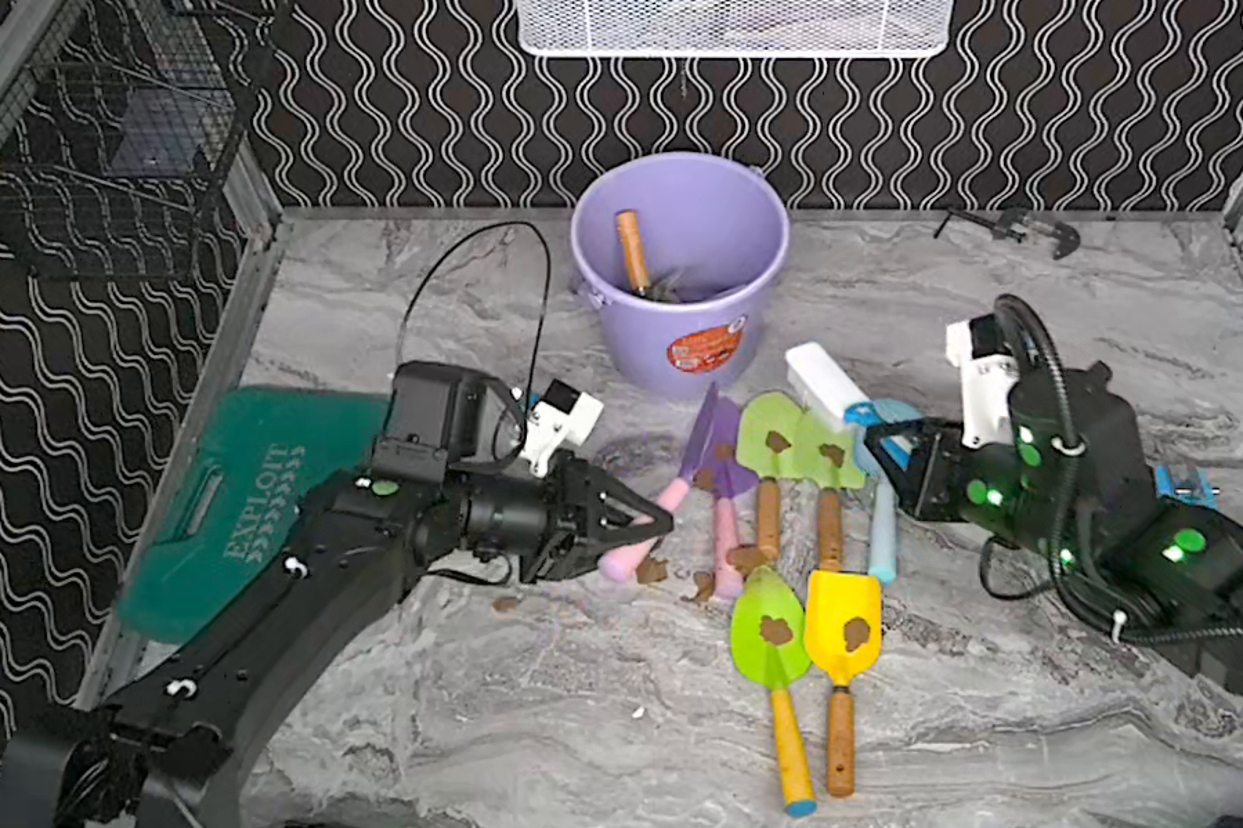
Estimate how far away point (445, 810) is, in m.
0.82
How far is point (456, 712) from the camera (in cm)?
86.9
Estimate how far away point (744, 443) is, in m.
1.01
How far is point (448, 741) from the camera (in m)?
0.86
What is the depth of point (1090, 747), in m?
0.85
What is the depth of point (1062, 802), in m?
0.82
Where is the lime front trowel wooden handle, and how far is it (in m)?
(629, 238), 1.040 m
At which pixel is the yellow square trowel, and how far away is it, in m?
(842, 608), 0.915 m
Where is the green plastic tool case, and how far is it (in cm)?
(245, 491), 94.0 cm
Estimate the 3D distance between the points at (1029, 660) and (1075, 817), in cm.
12.8
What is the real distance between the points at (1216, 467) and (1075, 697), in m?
0.30
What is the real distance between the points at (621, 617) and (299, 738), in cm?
28.3
